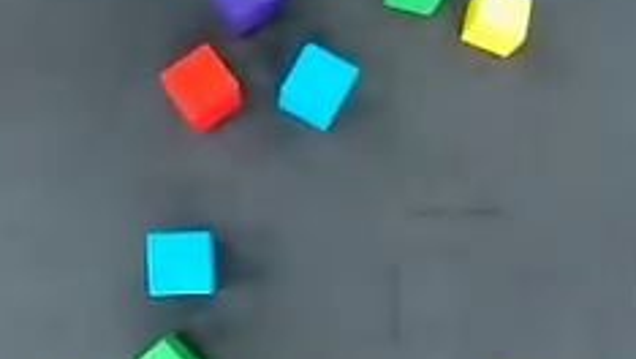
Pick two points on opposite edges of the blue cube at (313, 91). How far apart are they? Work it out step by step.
Actual span ≈ 3.8 cm
Endpoints: (298, 119), (334, 55)
Apparent span = √((334 - 298)² + (119 - 55)²) = 73 px
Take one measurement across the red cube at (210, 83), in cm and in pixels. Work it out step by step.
Actual span ≈ 3.3 cm
Endpoints: (176, 108), (229, 70)
Apparent span = √((229 - 176)² + (108 - 70)²) = 65 px
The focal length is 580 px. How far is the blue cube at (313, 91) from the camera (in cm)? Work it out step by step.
Depth = focal length × actual span / apparent span = 580 × 3.8 / 73 = 30.2 cm
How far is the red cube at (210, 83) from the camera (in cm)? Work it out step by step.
Depth = focal length × actual span / apparent span = 580 × 3.3 / 65 = 29.4 cm
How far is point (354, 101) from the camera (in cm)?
31.5
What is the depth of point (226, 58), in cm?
31.3
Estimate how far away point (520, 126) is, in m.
0.320
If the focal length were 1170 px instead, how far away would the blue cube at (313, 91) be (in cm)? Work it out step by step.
Depth = focal length × actual span / apparent span = 1170 × 3.8 / 73 = 60.9 cm
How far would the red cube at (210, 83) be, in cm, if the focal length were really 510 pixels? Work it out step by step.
Depth = focal length × actual span / apparent span = 510 × 3.3 / 65 = 25.9 cm
